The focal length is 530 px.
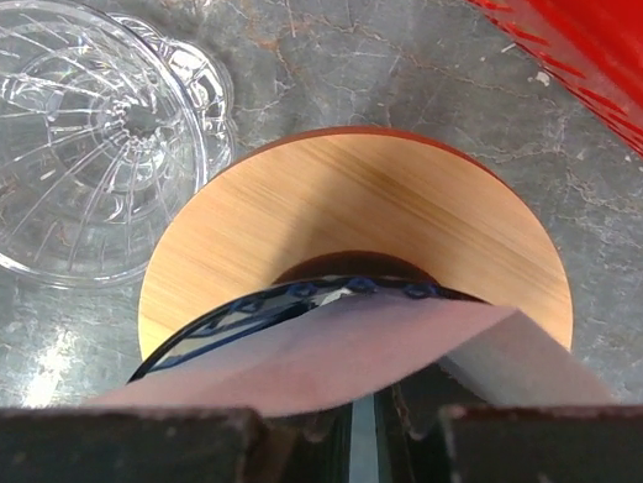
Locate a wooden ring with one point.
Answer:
(342, 221)

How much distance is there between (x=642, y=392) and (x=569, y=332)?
0.235m

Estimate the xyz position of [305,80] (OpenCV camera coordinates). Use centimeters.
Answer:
(-0.7, -7.8, 26.1)

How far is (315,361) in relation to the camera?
0.080 metres

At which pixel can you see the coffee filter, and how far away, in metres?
(367, 345), 0.083 metres

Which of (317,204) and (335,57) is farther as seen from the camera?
(335,57)

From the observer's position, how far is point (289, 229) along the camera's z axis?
13.5 centimetres

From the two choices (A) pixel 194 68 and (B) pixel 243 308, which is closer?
(B) pixel 243 308

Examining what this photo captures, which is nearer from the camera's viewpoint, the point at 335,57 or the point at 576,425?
the point at 576,425

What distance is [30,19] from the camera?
258mm

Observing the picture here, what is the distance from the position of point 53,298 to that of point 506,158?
262 mm

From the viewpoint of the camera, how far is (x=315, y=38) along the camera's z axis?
0.254 metres

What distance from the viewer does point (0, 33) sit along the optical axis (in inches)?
10.26

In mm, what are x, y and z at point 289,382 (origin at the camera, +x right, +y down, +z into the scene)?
(-4, 20, 75)

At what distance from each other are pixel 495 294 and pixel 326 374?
0.077m

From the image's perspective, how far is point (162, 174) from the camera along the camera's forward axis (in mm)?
283

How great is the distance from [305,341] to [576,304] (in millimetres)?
258

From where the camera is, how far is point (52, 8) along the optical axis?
0.257 m

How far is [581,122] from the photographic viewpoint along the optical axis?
25.9 cm
